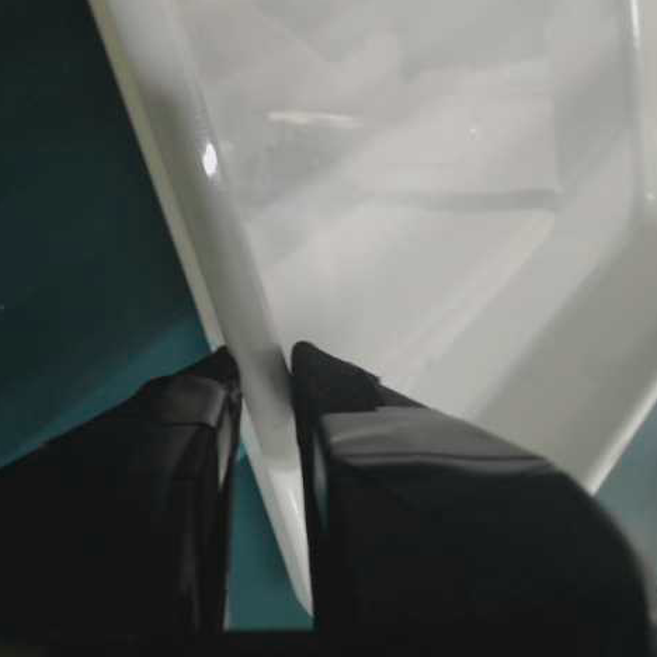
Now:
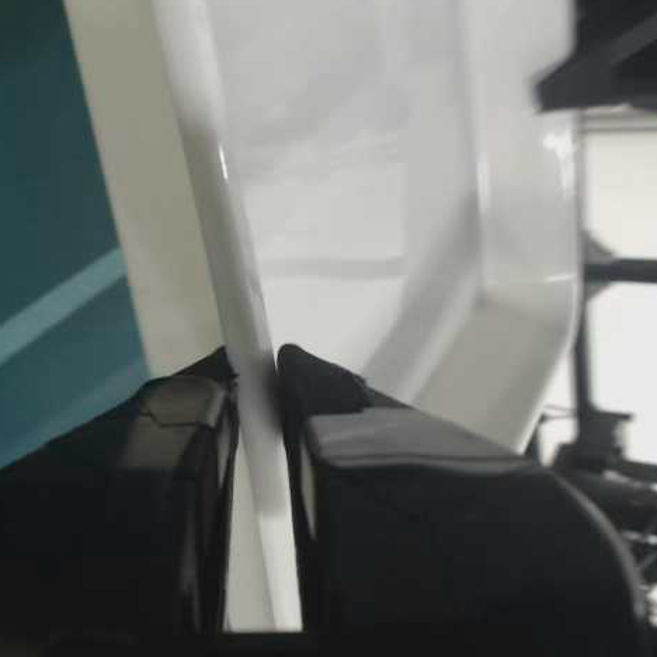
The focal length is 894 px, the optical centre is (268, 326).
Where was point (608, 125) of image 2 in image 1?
out of view
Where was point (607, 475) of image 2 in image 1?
out of view
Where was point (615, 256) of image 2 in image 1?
out of view
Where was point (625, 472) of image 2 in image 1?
out of view
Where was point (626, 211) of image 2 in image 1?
out of view
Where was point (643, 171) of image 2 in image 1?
out of view
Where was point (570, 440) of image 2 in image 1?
out of view
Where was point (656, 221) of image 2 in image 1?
out of view
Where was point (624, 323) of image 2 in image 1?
out of view
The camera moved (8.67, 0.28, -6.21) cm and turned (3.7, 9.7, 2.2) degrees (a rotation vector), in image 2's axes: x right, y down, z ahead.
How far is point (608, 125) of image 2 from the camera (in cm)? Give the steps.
Match in image 1: out of view, so can't triangulate
Depth ≈ 130.9 cm
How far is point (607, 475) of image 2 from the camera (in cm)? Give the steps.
Match in image 1: out of view, so can't triangulate
Depth ≈ 88.3 cm
